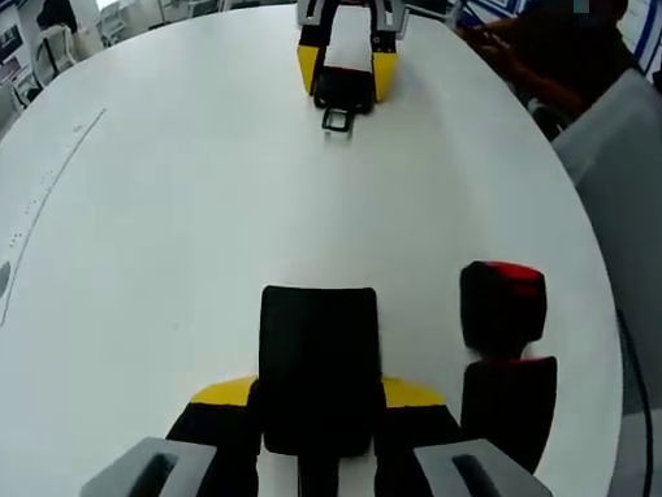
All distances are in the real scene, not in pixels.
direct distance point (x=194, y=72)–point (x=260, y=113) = 15.9 centimeters
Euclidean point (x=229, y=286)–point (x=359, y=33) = 41.9 centimeters
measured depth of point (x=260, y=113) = 21.7 centimeters
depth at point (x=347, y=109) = 21.0 centimeters
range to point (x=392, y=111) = 22.7 centimeters
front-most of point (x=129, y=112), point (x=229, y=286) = point (x=229, y=286)
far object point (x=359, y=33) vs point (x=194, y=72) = point (x=359, y=33)
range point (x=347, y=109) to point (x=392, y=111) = 4.6 centimeters
